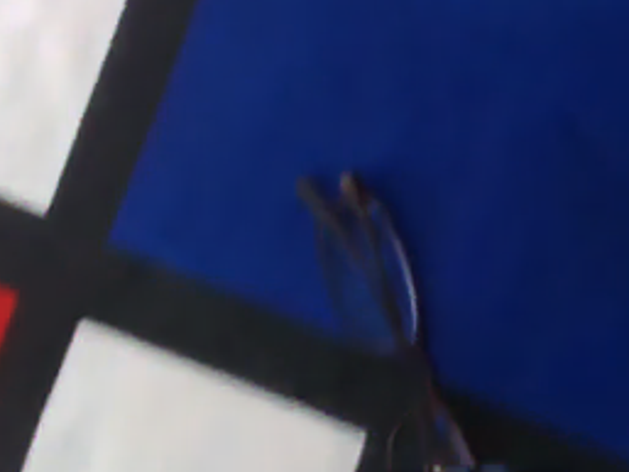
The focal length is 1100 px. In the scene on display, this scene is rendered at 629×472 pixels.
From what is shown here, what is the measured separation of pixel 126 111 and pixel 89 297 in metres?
0.060

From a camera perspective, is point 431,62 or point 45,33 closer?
point 431,62

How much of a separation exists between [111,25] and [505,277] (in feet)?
0.484

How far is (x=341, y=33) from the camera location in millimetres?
348

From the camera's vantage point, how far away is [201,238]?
1.184 ft

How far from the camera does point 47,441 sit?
1.229 ft

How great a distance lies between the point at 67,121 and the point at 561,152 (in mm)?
157

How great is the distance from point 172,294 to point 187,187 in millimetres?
34

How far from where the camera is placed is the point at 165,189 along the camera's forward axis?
36.2 centimetres

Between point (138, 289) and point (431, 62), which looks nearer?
point (431, 62)

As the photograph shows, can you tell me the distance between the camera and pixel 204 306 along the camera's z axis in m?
0.362

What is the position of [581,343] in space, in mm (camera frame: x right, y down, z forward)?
(83, 34, 340)

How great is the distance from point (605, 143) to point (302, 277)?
0.105 metres

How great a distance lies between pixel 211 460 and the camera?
36.5 centimetres

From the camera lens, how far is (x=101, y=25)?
1.189ft

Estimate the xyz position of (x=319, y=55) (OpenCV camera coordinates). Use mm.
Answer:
(1, -57, 350)

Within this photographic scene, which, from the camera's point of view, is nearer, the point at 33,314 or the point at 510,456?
the point at 510,456

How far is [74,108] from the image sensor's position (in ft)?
1.200

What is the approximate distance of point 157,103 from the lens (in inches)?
14.20

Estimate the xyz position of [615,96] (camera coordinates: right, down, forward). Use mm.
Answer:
(93, -43, 333)
